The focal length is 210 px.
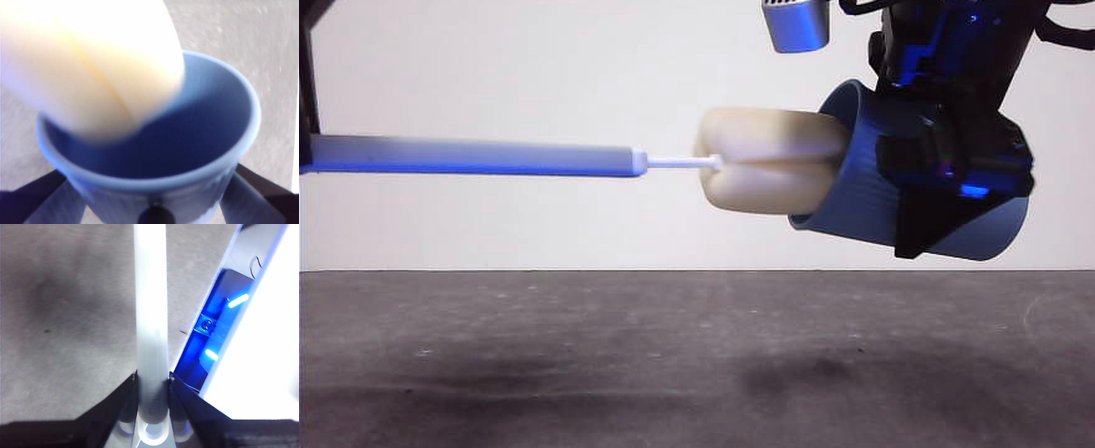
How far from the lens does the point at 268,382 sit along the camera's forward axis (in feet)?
0.832

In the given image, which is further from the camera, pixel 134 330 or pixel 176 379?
pixel 134 330

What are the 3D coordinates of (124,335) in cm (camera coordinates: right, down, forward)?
(-3.4, -0.2, 24.9)

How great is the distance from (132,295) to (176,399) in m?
0.169

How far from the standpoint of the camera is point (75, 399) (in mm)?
250

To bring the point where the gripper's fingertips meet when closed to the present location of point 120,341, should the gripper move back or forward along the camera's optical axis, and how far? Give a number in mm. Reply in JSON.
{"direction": "forward", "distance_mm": 126}

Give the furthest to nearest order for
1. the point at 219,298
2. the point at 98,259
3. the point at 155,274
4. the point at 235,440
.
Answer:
the point at 219,298 → the point at 98,259 → the point at 155,274 → the point at 235,440

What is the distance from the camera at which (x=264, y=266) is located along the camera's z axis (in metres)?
0.253

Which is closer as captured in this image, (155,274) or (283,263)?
(155,274)

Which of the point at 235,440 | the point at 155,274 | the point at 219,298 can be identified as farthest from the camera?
the point at 219,298

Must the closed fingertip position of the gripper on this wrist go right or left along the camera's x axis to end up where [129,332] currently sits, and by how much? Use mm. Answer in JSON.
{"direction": "left", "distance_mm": 29}

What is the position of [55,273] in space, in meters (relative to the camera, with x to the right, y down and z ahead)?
(-0.112, -0.072, 0.243)

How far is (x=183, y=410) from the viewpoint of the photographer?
0.296 ft

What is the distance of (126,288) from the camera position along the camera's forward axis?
0.810ft

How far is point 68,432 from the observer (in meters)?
0.054

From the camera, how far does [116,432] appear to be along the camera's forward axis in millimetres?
83

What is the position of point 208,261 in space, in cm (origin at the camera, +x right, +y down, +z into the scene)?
(6.5, -8.7, 24.8)

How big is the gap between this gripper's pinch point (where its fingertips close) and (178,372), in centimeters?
77.7

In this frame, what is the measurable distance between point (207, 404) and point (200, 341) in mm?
800

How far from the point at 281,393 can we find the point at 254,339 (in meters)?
0.073

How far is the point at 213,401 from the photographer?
25.1cm

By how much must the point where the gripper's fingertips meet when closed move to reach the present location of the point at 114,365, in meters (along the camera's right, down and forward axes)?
(-0.046, 0.005, 0.127)

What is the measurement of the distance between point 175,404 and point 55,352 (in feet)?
0.623

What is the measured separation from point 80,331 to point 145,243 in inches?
6.55

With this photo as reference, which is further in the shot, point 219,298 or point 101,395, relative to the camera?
point 219,298

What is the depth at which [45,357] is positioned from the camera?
0.809 feet

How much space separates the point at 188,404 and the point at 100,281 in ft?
0.642
